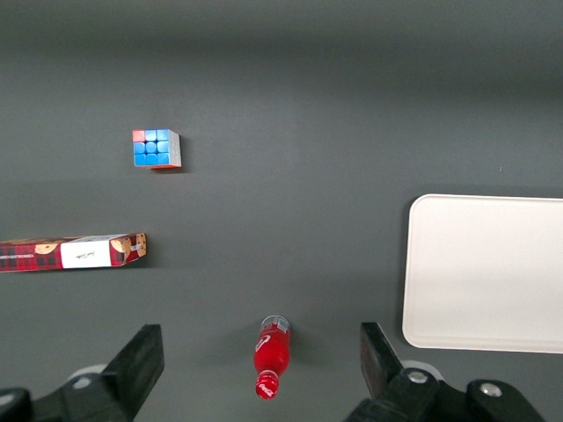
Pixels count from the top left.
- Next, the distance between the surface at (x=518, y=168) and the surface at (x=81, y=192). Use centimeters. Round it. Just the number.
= 75
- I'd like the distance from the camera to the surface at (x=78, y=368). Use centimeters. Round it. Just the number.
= 61
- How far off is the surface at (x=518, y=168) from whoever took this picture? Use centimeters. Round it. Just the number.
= 57
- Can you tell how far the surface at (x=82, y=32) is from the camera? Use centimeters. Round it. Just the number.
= 57
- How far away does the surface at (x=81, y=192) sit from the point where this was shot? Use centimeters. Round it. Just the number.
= 59
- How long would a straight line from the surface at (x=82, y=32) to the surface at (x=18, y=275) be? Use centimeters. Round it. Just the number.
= 43
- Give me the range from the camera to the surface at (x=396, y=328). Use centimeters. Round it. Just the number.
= 59
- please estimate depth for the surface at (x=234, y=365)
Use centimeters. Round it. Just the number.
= 60
